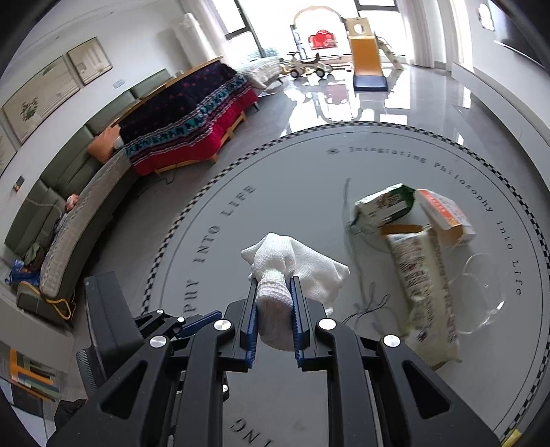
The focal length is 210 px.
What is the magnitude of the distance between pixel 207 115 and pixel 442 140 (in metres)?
1.351

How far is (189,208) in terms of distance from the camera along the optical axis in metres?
0.452

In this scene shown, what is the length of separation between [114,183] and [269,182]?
1.639m

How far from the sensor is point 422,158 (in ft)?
1.072

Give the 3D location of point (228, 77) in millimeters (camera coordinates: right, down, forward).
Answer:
(-393, -1285, 1377)

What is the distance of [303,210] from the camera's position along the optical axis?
0.346 metres

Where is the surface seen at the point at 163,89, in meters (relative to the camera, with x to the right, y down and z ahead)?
(-0.670, -0.846, 0.905)

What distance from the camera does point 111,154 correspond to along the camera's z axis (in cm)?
152.2

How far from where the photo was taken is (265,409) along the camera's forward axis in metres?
0.186

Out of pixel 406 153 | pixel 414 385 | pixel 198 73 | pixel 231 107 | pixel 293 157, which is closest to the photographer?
pixel 414 385

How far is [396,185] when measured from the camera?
25.2cm

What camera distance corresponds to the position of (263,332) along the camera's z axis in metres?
0.100

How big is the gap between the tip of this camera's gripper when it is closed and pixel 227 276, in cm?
20.5

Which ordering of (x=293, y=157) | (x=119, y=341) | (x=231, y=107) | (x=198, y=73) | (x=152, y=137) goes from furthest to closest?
1. (x=231, y=107)
2. (x=152, y=137)
3. (x=198, y=73)
4. (x=293, y=157)
5. (x=119, y=341)

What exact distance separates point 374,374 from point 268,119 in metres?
1.893

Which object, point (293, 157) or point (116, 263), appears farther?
point (116, 263)

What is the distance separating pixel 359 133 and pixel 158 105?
4.153 ft

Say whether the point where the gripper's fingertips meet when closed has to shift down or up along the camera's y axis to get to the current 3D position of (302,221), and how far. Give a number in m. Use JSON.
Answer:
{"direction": "up", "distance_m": 0.053}

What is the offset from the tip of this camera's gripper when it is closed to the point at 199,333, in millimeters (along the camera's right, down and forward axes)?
(-31, 3, -57)

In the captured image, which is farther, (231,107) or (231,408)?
(231,107)

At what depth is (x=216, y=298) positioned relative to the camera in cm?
29.9

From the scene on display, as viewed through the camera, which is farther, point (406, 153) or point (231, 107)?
point (231, 107)

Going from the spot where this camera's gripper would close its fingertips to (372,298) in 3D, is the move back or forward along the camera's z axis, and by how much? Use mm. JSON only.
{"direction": "forward", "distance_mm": 101}

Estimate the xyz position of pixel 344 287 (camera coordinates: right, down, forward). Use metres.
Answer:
(0.086, 0.069, 0.251)

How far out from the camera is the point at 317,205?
0.342m

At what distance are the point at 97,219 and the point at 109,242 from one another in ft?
0.758

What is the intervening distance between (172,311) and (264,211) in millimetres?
236
